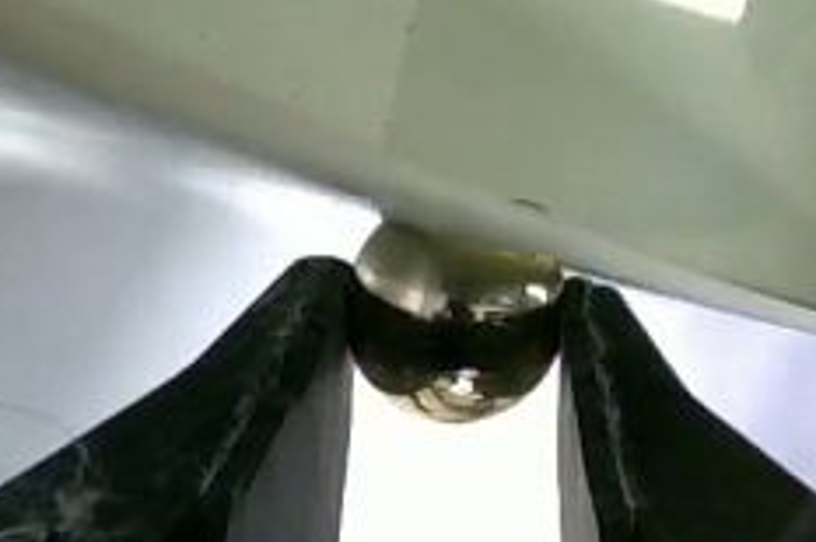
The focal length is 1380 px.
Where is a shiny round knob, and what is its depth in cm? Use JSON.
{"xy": [457, 316], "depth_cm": 13.2}
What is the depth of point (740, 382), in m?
0.464
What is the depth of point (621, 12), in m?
0.214
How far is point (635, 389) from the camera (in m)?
0.107
